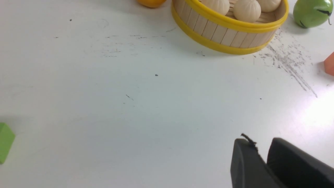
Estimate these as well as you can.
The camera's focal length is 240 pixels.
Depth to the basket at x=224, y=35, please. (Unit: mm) roughly 404 millimeters
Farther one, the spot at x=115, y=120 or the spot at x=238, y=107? the spot at x=238, y=107
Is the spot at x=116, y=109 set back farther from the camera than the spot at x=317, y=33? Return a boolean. false
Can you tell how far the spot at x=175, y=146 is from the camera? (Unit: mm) roughly 312 millimeters
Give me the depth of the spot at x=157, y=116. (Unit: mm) roughly 332 millimeters
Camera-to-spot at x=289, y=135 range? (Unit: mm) roughly 360 millimeters
